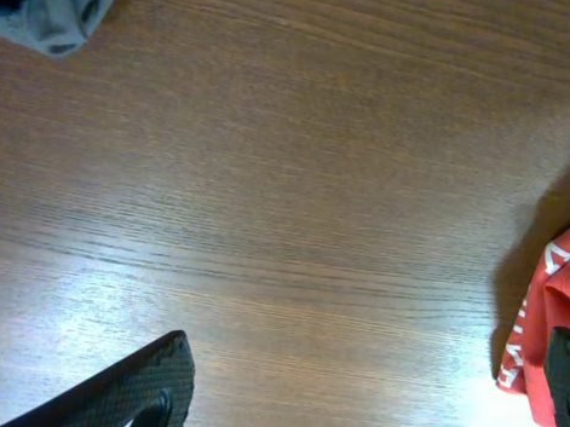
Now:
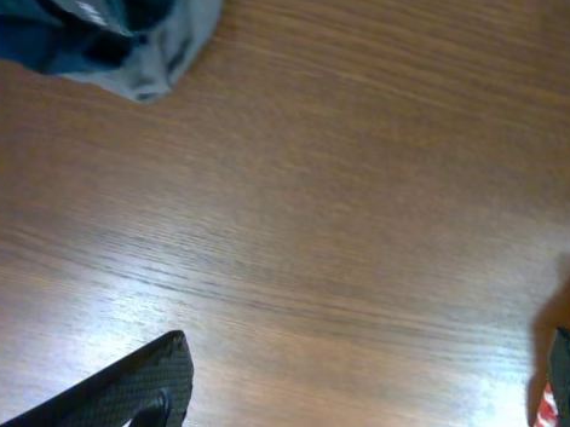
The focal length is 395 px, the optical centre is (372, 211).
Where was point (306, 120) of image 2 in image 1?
[246, 73]
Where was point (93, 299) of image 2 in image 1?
[33, 278]
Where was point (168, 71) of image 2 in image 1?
[83, 20]
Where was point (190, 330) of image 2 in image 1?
[148, 306]
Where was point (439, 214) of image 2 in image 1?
[394, 170]
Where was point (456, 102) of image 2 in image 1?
[405, 48]
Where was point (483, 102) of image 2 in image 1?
[432, 47]
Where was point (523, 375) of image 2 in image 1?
[486, 329]
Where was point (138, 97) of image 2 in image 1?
[50, 50]
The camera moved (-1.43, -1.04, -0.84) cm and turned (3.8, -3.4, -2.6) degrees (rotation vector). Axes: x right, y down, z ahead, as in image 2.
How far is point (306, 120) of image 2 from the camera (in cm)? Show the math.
Match in image 1: (246, 73)
Lens distortion: small
Without the rotation = (246, 73) rotated by (-3.8, 3.4, 2.6) degrees = (279, 99)
Disparity in x = 279 - 306 = -27 px
Pixels from centre = 279 - 372 = -93 px
Depth = (focal length * move right - pixels from centre * move ahead) / disparity = (395 * (-1.43) - (-93) * (-0.84)) / (-27) = (-564.85 - 78.12) / (-27) = -642.97 / (-27) = 23.8 cm
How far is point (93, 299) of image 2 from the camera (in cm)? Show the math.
Match in image 1: (33, 278)
Lens distortion: small
Without the rotation = (33, 278) rotated by (-3.8, 3.4, 2.6) degrees = (65, 287)
Disparity in x = 65 - 93 = -28 px
Pixels from centre = 65 - 372 = -307 px
Depth = (focal length * move right - pixels from centre * move ahead) / disparity = (395 * (-1.43) - (-307) * (-0.84)) / (-28) = (-564.85 - 257.88) / (-28) = -822.73 / (-28) = 29.4 cm
